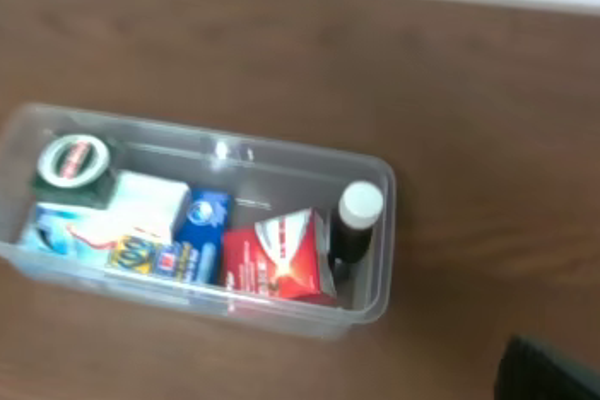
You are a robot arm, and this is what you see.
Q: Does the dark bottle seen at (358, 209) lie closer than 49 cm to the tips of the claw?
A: yes
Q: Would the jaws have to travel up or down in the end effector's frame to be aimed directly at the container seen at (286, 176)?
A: down
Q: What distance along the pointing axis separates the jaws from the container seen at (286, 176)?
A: 35.8 cm
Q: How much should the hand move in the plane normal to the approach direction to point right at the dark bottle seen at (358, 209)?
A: 9.6 cm to the right and 11.9 cm down
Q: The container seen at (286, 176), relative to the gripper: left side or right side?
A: right
